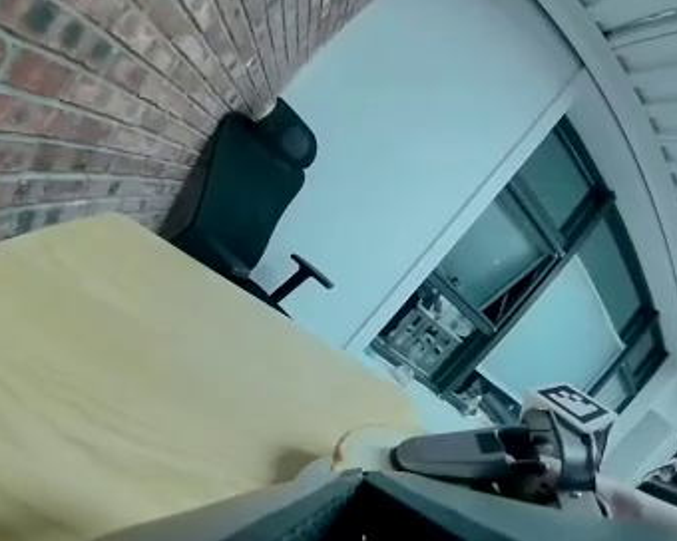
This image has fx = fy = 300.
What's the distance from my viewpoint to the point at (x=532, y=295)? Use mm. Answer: It's about 2069mm away.
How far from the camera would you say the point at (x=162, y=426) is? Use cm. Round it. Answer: 18cm, roughly.
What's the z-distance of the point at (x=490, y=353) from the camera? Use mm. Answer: Roughly 2212mm from the viewpoint.
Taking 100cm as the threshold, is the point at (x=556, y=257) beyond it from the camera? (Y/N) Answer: Y.
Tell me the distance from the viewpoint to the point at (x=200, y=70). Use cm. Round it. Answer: Roughly 65cm from the viewpoint.
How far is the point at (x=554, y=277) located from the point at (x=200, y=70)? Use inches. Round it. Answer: 98in
